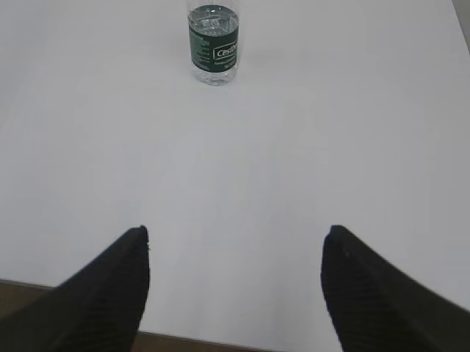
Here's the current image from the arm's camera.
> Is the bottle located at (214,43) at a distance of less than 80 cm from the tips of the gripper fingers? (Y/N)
Y
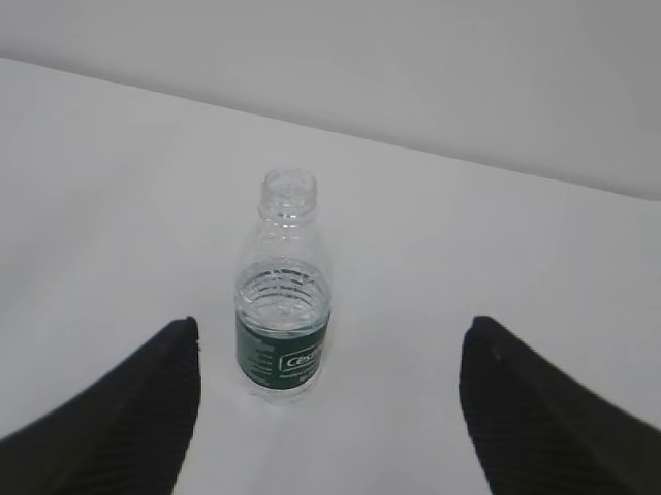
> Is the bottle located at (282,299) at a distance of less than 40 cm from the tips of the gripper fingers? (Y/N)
Y
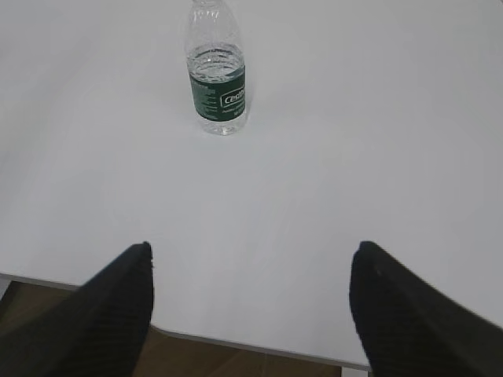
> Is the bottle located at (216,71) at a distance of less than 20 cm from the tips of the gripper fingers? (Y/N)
N
